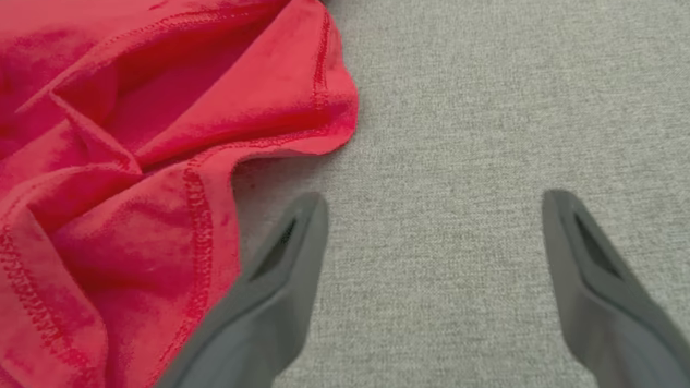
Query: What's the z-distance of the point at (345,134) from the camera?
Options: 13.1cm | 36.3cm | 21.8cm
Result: 21.8cm
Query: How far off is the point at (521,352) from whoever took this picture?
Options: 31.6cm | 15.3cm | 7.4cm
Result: 15.3cm
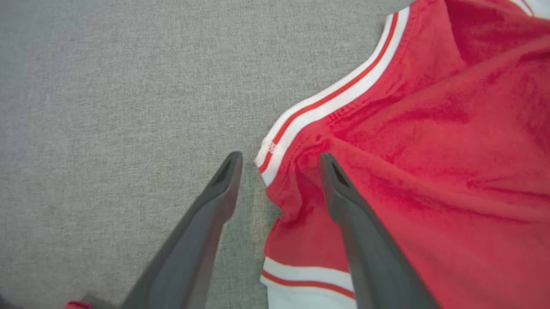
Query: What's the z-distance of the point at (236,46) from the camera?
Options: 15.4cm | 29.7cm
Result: 15.4cm
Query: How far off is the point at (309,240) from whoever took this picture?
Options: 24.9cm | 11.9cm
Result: 11.9cm
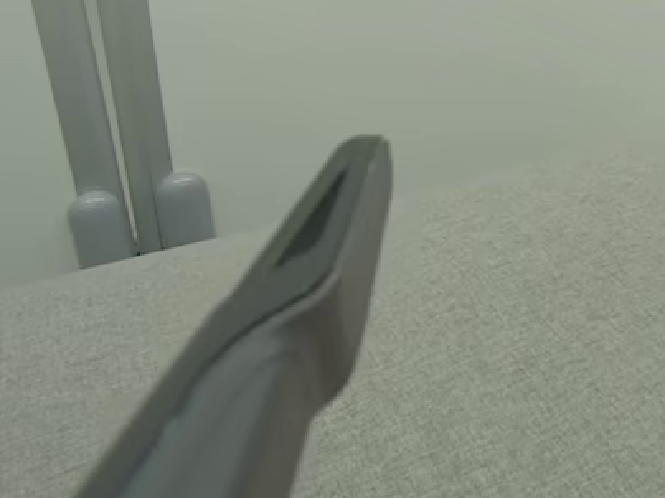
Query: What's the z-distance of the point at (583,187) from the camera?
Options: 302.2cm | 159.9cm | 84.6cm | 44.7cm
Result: 44.7cm
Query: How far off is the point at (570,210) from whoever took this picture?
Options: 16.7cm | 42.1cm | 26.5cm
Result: 42.1cm
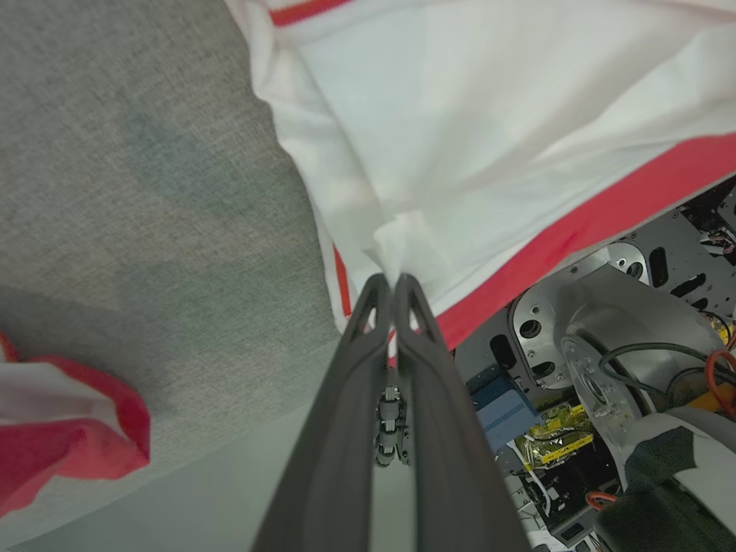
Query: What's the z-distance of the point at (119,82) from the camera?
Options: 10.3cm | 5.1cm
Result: 10.3cm
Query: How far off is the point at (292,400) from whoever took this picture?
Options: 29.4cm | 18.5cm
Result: 18.5cm
